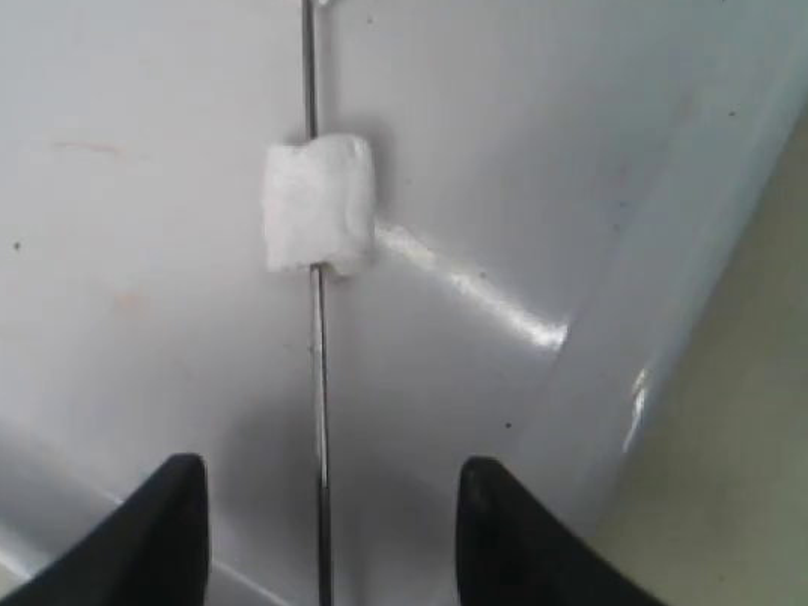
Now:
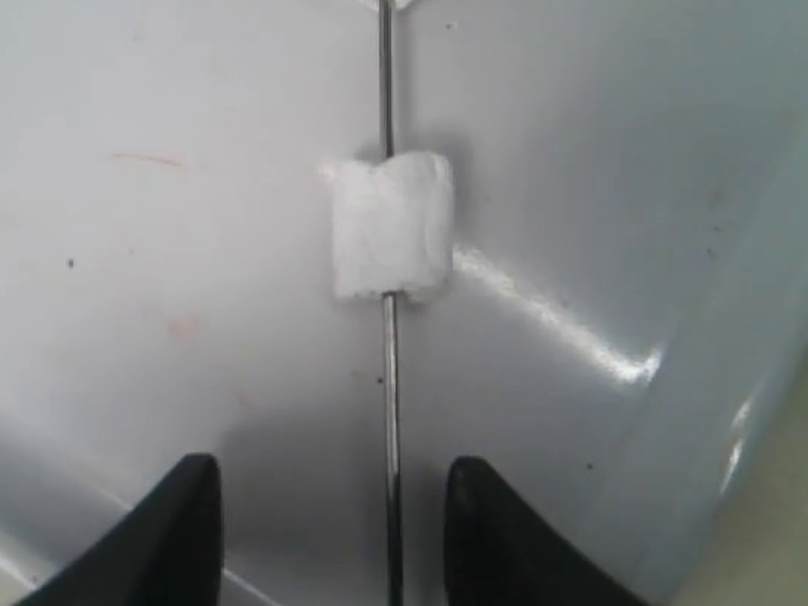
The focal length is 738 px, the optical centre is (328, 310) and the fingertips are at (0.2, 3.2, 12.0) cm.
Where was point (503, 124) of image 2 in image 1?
[421, 111]
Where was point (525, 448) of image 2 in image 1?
[450, 410]
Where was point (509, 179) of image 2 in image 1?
[428, 162]
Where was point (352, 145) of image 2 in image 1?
[279, 133]
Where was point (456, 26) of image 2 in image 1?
[375, 21]
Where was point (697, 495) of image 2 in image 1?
[602, 450]
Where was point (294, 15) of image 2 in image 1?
[221, 12]
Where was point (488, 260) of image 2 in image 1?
[411, 237]
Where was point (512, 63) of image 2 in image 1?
[428, 55]
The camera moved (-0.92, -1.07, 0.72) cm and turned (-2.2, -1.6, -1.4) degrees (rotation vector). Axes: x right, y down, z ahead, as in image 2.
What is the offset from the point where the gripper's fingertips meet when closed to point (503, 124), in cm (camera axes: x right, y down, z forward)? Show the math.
Match in image 1: (421, 111)
Lens distortion: small
Corrected for the turn = (421, 111) rotated by (2.2, 1.6, 1.4) degrees = (448, 82)
Disparity in x = 448 - 503 = -55 px
Pixels from centre = 448 - 328 = 120 px
Depth = (focal length * move right - pixels from centre * move ahead) / disparity = (738 * (-0.92) - 120 * 0.72) / (-55) = (-678.96 - 86.4) / (-55) = -765.36 / (-55) = 13.9 cm
Right of the camera = (x - centre x) * depth / focal length = (503 - 328) * 13.9 / 738 = 3.3 cm
Down from the camera = (y - centre y) * depth / focal length = (124 - 310) * 13.9 / 738 = -3.5 cm
From the fingertips = (right, down, depth) - fingertips = (3.3, -3.5, 13.9) - (0.2, 3.2, 12.0) = (3.1, -6.7, 1.9) cm
Between the fingers? no
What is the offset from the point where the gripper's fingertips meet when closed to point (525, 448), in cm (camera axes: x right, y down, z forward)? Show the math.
Match in image 1: (450, 410)
Lens distortion: small
Corrected for the turn = (450, 410) rotated by (2.2, 1.6, 1.4) degrees = (469, 385)
Disparity in y = 385 - 448 = -63 px
Pixels from centre = 385 - 310 = 75 px
Depth = (focal length * move down - pixels from centre * move ahead) / disparity = (738 * (-1.07) - 75 * 0.72) / (-63) = (-789.66 - 54) / (-63) = -843.66 / (-63) = 13.4 cm
Right of the camera = (x - centre x) * depth / focal length = (525 - 328) * 13.4 / 738 = 3.6 cm
Down from the camera = (y - centre y) * depth / focal length = (448 - 310) * 13.4 / 738 = 2.5 cm
From the fingertips = (right, down, depth) - fingertips = (3.6, 2.5, 13.4) - (0.2, 3.2, 12.0) = (3.4, -0.7, 1.4) cm
Between the fingers? no
